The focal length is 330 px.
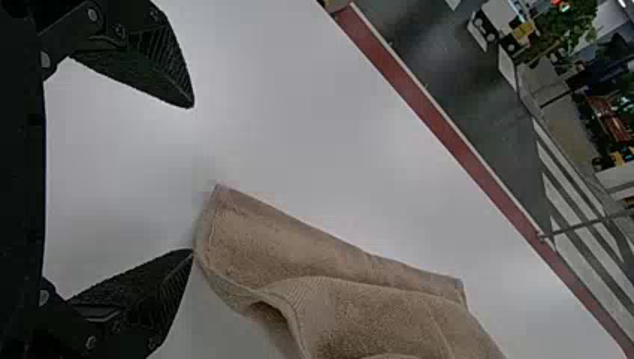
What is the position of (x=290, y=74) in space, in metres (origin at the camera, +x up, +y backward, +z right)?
(0.123, -0.383, -0.031)

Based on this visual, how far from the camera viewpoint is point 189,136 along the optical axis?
260mm

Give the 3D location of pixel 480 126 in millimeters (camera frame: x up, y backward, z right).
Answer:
(572, -3562, 1808)

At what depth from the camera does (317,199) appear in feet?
1.045

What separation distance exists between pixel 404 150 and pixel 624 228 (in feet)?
25.701

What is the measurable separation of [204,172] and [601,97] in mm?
11911

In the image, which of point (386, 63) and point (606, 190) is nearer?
point (386, 63)

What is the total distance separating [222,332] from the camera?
211 millimetres

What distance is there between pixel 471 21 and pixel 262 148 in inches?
290.87

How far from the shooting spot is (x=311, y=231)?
29.4 centimetres

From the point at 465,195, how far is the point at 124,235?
1.617 ft

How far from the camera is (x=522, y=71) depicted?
694.6 centimetres

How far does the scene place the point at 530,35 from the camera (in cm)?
720.5

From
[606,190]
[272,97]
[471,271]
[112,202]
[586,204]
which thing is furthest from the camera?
[606,190]

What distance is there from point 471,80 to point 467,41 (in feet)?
4.610

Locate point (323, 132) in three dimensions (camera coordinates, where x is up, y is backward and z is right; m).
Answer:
(0.053, -0.373, 0.008)

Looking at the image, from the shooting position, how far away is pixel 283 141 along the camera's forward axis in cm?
32.6

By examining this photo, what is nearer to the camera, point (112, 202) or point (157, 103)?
point (112, 202)

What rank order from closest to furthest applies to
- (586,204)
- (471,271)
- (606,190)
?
(471,271), (586,204), (606,190)

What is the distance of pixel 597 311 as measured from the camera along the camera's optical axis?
3.153 meters

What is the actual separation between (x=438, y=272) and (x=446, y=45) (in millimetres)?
4546

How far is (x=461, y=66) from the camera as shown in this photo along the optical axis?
166.91 inches

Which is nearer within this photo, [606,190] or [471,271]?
[471,271]
